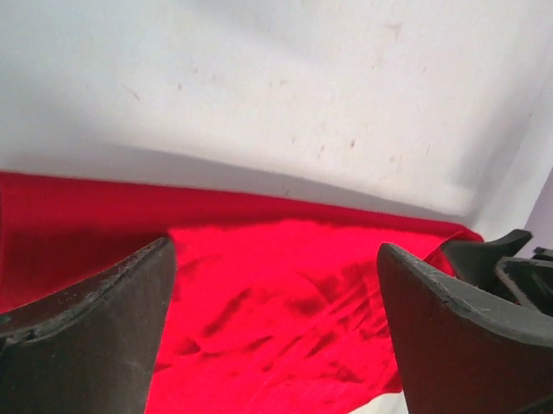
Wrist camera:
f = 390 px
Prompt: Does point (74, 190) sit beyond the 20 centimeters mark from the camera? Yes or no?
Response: no

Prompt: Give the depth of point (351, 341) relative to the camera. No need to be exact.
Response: 35 centimeters

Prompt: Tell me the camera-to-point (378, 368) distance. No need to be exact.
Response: 43 centimeters

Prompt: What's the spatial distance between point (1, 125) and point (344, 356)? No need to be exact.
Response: 32 centimeters

